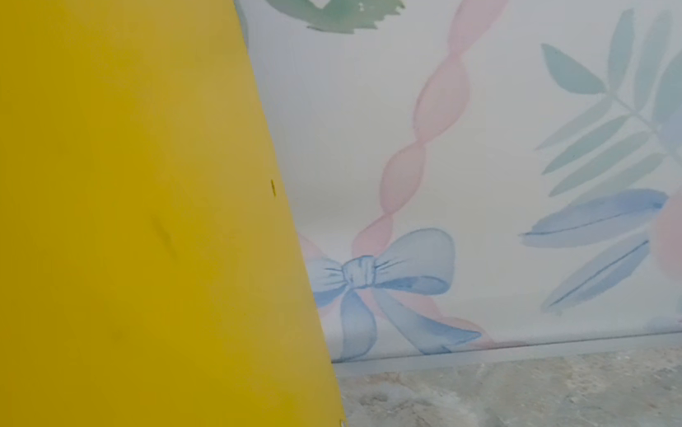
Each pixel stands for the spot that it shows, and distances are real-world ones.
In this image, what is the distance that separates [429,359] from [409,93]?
0.669 feet

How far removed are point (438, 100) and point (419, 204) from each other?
0.072 m

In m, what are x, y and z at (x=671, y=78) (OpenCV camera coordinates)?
(0.185, -0.068, 0.365)

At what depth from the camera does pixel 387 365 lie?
18.22 inches

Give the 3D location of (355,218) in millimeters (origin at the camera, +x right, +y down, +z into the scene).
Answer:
(7, 6, 420)

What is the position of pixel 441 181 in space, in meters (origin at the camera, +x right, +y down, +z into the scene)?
(0.065, -0.017, 0.402)

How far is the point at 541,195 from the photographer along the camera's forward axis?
40.6 centimetres

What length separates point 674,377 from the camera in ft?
1.355

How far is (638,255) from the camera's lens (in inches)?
16.98

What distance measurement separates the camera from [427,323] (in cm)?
47.1

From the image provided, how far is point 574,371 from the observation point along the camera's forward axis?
0.428m

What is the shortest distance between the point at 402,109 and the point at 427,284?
14.1 centimetres

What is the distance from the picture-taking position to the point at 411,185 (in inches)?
15.94

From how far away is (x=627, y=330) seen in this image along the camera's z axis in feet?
1.504

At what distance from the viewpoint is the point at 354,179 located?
0.402 metres

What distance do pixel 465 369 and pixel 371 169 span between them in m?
0.171
